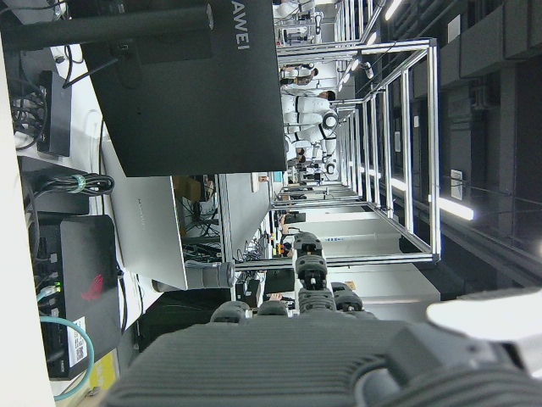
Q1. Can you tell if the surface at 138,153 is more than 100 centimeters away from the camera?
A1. No

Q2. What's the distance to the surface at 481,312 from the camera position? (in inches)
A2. Relative to the camera, the surface at 481,312 sits at a depth of 3.2 inches.

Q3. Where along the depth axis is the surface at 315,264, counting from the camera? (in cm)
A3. The surface at 315,264 is at a depth of 22.0 centimeters.

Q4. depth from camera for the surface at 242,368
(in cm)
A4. The depth of the surface at 242,368 is 8.3 centimeters.

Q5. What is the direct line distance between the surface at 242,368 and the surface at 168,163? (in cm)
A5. The actual distance between the surface at 242,368 and the surface at 168,163 is close to 67.2 centimeters.

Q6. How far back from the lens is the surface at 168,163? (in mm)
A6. The range from the camera to the surface at 168,163 is 720 millimeters.

